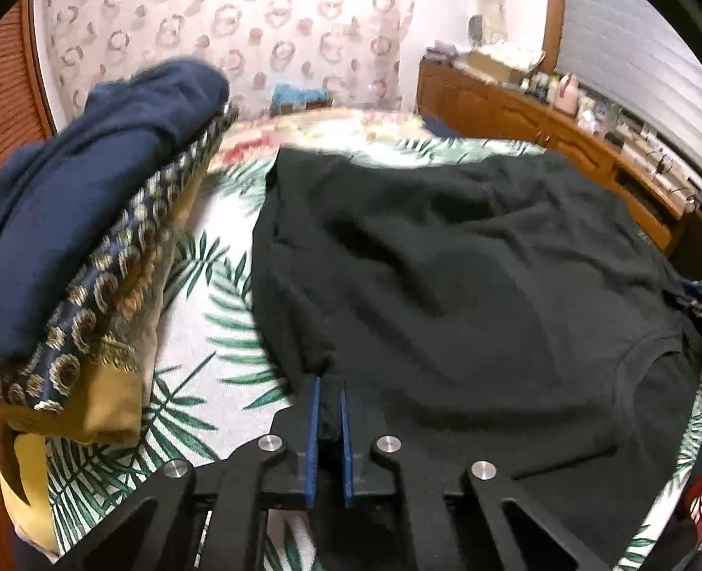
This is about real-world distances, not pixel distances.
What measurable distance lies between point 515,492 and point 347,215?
0.513ft

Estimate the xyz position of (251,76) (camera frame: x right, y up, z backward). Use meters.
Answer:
(-0.558, 1.257, -1.450)

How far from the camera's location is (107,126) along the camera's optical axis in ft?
0.37

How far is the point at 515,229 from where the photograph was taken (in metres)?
0.21

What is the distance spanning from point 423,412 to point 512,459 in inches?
2.01

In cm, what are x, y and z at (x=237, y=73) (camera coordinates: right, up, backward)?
(-62.7, 125.9, -140.3)

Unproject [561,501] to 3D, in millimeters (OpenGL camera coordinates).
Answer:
(104, -98, -93)

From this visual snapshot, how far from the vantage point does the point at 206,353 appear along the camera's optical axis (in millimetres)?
145

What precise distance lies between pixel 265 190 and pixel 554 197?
27.3 centimetres

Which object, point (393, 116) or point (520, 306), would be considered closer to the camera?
point (520, 306)

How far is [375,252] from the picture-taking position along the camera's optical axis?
17.1cm

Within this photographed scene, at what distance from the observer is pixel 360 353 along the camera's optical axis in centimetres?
13.9

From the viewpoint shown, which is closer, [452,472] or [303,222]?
[452,472]

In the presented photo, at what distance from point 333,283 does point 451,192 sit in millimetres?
108

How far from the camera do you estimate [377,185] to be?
18.5cm

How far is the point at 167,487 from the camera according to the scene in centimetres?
5.1

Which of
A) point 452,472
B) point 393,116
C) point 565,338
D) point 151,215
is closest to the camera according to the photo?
point 452,472

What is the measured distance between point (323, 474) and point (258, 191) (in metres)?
0.23

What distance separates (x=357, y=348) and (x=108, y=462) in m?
0.14

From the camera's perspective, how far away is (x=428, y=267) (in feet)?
0.54

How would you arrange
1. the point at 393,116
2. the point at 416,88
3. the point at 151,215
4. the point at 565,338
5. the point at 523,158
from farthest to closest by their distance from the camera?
the point at 416,88, the point at 393,116, the point at 523,158, the point at 565,338, the point at 151,215

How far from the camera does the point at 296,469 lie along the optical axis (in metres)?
0.07

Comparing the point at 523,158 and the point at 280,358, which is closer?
the point at 280,358
